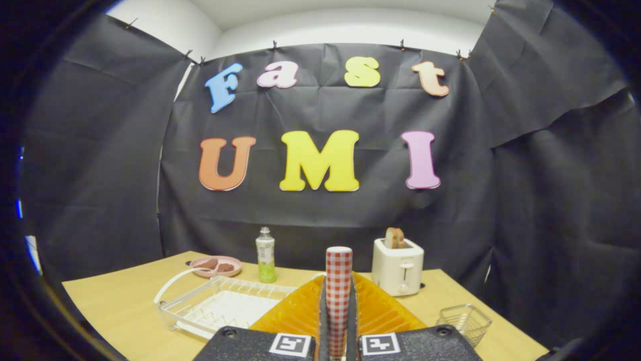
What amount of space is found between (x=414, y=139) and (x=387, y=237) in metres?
0.548

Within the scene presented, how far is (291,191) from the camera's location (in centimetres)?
92.3

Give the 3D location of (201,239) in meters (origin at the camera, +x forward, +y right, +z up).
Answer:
(0.908, -0.595, -0.318)

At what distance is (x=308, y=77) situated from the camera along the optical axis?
3.336ft

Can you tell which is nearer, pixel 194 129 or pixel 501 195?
pixel 501 195

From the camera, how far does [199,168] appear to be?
3.182 feet

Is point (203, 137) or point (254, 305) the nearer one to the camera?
point (254, 305)

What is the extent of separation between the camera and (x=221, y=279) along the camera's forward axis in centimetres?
48.0

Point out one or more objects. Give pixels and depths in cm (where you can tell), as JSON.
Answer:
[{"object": "orange ribbed plate", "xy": [297, 315]}, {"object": "white dish rack", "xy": [220, 303], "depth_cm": 40.9}, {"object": "spoon", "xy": [339, 263]}, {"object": "pink dish", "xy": [221, 267], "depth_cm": 67.0}, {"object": "wooden table", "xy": [113, 306]}, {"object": "small wire basket", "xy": [465, 323]}]

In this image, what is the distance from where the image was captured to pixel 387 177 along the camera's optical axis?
35.45 inches

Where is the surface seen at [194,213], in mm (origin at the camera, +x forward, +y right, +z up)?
(930, -635, -175)

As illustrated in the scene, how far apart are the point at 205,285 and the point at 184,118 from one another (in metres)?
1.065

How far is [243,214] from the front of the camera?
91.7 cm

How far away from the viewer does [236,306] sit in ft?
1.330

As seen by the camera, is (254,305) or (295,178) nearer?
(254,305)

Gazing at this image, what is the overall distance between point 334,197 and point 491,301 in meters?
0.994

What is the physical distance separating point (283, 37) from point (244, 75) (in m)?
0.439

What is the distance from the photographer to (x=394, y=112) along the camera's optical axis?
956 mm
